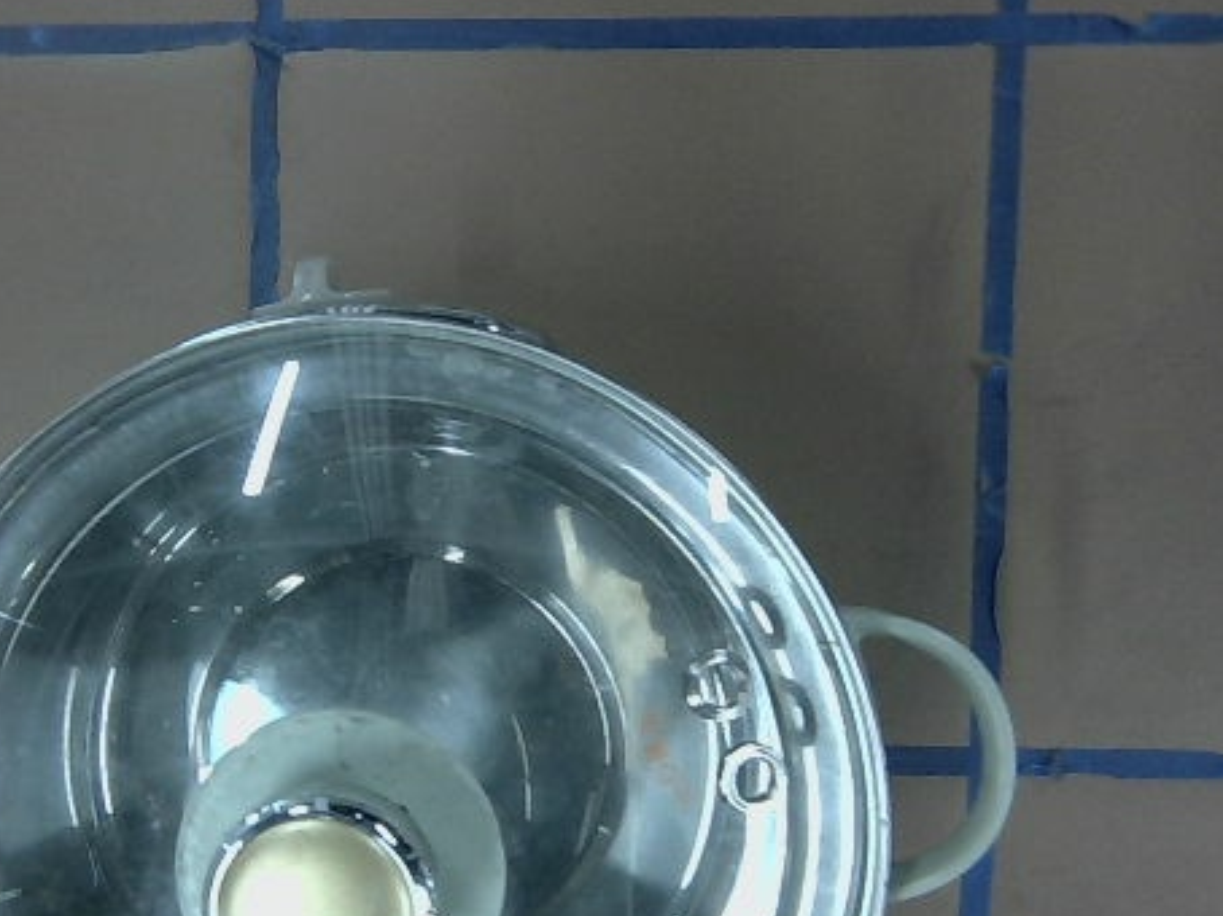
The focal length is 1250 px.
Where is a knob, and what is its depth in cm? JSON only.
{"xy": [316, 906], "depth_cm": 23.5}
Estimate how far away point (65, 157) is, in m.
0.420
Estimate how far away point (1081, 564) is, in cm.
41.0
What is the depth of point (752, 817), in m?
0.326
